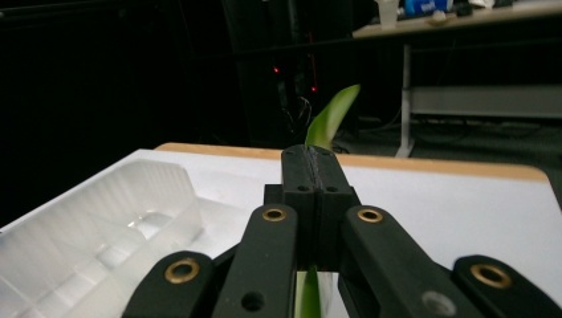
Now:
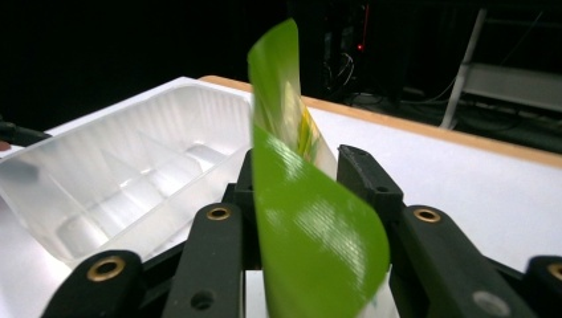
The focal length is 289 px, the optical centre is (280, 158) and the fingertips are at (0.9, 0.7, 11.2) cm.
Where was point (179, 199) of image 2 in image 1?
[126, 267]
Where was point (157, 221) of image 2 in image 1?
[105, 293]
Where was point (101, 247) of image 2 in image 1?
out of view
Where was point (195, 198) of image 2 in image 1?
[141, 263]
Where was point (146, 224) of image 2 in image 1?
[94, 298]
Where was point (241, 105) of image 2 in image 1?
[180, 172]
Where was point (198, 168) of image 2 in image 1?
[142, 237]
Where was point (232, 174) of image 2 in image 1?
[181, 232]
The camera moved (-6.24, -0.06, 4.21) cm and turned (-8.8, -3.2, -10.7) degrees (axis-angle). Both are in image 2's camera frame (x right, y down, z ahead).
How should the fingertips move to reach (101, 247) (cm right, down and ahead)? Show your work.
Match in image 1: out of view, so can't triangulate
Depth by eye ≈ 23.1 cm
Right of the camera ≈ -14.5 cm
Down from the camera ≈ 7.1 cm
From the fingertips = (right, down, depth) - fingertips = (-14.5, 7.1, 23.1) - (0.9, 0.7, 11.2) = (-15.4, 6.4, 11.9) cm
Between the fingers? no
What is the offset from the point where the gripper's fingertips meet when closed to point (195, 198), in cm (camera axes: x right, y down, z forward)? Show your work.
Match in image 1: (141, 263)
Lens distortion: small
Corrected for the turn = (141, 263) rotated by (8.8, 3.2, 10.7) degrees = (153, 189)
Disparity in x = 153 - 195 = -42 px
Pixels from centre = 153 - 280 = -127 px
Depth = (focal length · move right - pixels from centre · move ahead) / disparity = (289 · (-6.24) - (-127) · 4.21) / (-42) = (-1803.36 - (-534.67)) / (-42) = -1268.69 / (-42) = 30.2 cm
Right of the camera = (x - centre x) · depth / focal length = (195 - 280) · 30.2 / 289 = -8.9 cm
Down from the camera = (y - centre y) · depth / focal length = (198 - 158) · 30.2 / 289 = 4.2 cm
From the fingertips = (right, down, depth) - fingertips = (-8.9, 4.2, 30.2) - (0.9, 0.7, 11.2) = (-9.8, 3.5, 19.0) cm
Between the fingers? no
